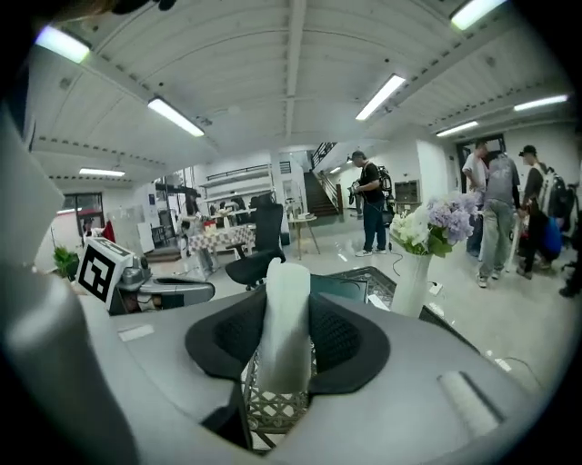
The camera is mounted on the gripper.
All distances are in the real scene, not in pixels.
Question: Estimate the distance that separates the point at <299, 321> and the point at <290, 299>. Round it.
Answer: ~2 centimeters.

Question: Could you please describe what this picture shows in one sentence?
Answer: A wide-angle view from a gripper shows its black-tipped jaws around a pale, elongated object, with a vase of white and purple flowers nearby and several people standing in a bright, white-walled room with office chairs and tables behind.

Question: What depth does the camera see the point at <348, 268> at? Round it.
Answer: ~189 centimeters.

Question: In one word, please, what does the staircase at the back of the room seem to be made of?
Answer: Wood

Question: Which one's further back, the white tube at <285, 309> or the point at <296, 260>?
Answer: The point at <296, 260>.

